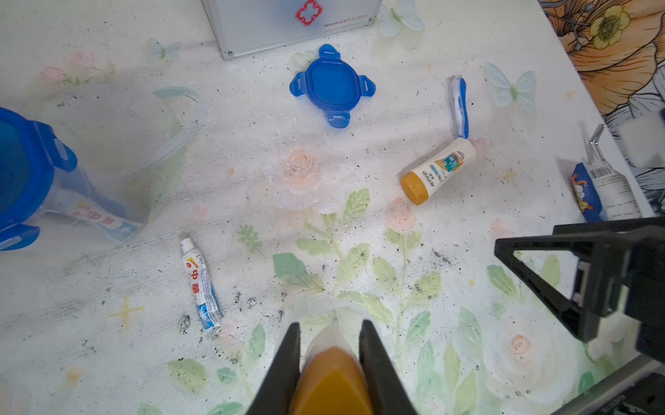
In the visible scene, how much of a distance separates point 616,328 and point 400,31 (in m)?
0.545

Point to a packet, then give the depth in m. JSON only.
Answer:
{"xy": [603, 185], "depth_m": 0.385}

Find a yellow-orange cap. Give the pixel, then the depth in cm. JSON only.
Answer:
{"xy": [331, 383], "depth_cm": 6.6}

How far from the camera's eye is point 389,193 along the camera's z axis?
36.0cm

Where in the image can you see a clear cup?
(332, 307)

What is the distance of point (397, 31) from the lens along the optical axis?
427 millimetres

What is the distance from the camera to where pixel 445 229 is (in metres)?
0.364

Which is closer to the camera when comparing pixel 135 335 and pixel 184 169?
pixel 135 335

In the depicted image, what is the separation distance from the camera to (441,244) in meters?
0.358

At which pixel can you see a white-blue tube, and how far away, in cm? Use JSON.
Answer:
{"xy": [200, 285], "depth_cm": 27.7}

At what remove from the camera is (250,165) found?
0.331 meters

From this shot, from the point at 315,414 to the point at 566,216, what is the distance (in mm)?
512

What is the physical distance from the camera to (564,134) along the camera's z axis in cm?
44.4

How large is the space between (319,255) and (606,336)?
17.05 inches

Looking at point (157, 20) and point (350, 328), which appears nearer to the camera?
point (350, 328)

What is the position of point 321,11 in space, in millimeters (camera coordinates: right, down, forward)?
(-16, -261, 348)

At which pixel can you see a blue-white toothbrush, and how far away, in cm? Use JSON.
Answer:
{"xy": [460, 108], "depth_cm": 40.0}

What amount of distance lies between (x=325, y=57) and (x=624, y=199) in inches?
19.10

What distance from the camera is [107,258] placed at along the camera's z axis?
0.281 meters

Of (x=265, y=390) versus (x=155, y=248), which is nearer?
(x=265, y=390)

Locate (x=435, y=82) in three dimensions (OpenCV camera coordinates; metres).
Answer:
(0.172, -0.197, 0.418)

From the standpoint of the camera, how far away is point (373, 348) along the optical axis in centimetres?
8.0
